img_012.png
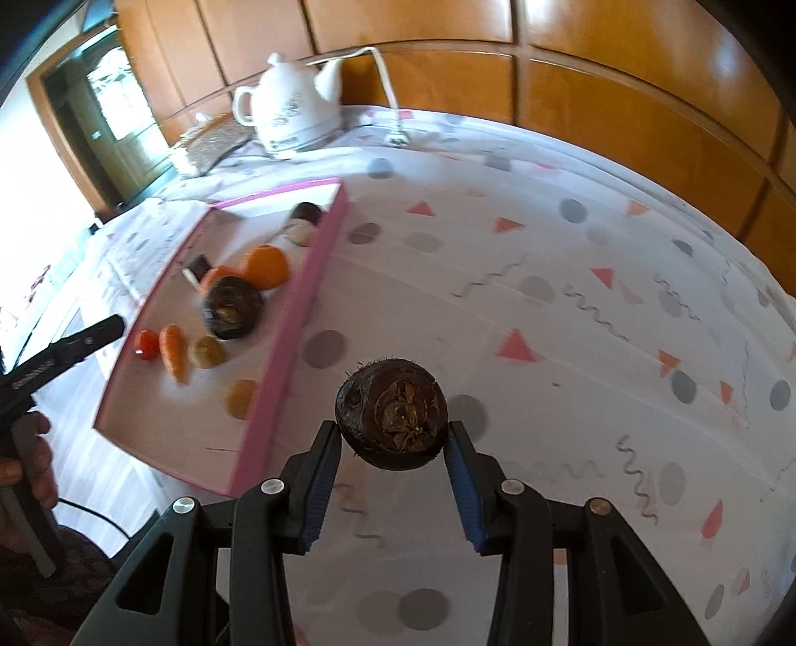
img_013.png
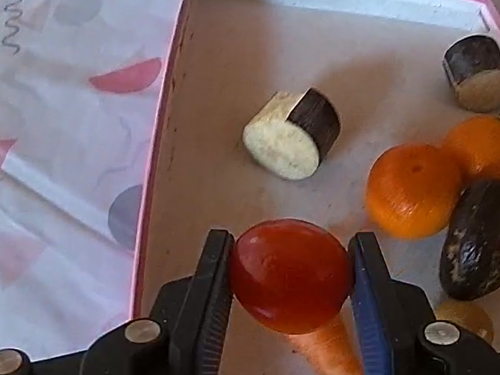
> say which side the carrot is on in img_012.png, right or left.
left
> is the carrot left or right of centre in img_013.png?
right
